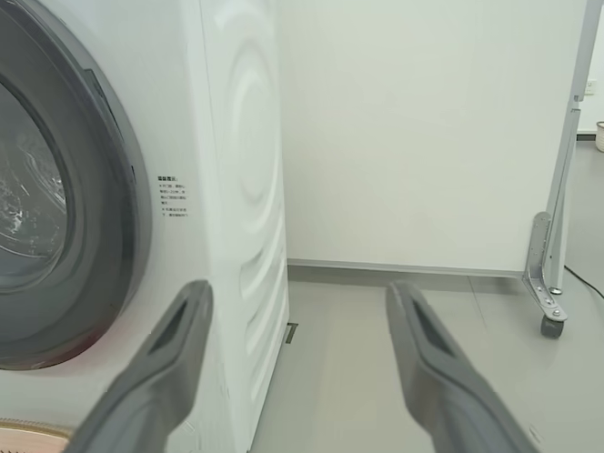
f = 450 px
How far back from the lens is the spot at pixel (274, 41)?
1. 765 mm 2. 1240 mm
1
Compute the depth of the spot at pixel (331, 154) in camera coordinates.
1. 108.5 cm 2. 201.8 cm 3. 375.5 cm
1
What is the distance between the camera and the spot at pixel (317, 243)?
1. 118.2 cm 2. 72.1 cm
1
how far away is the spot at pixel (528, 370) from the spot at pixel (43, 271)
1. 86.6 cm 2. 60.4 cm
1
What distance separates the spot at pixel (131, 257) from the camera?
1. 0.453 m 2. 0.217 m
1
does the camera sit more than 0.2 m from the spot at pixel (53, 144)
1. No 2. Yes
2
